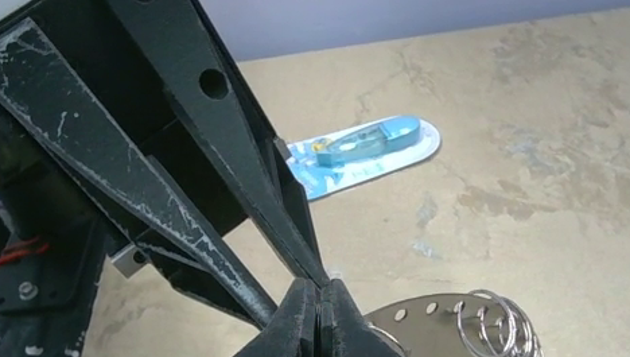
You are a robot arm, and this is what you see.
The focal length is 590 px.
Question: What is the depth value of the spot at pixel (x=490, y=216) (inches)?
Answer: 17.5 in

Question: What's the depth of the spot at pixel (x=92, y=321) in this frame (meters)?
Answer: 0.416 m

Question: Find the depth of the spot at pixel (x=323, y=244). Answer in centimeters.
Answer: 44.6 cm

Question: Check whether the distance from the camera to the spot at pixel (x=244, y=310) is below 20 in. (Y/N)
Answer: Y

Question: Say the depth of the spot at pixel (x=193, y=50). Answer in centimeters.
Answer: 17.2 cm

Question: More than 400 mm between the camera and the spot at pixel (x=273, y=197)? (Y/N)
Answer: N

